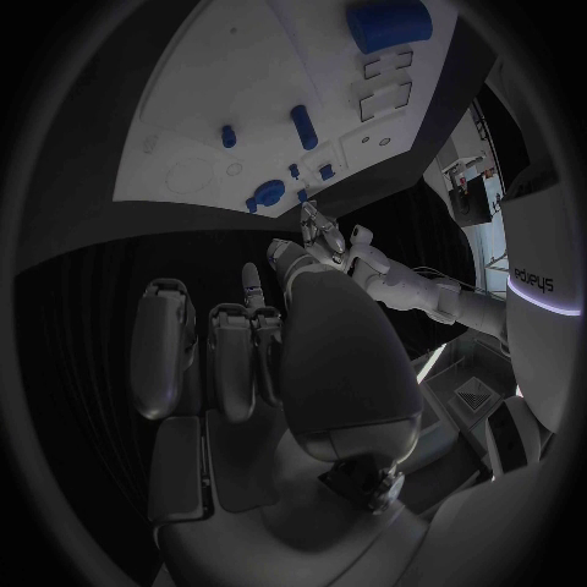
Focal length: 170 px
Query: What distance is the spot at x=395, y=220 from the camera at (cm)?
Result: That's 108.9cm.
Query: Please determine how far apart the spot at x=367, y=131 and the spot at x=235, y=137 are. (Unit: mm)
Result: They're about 202mm apart.
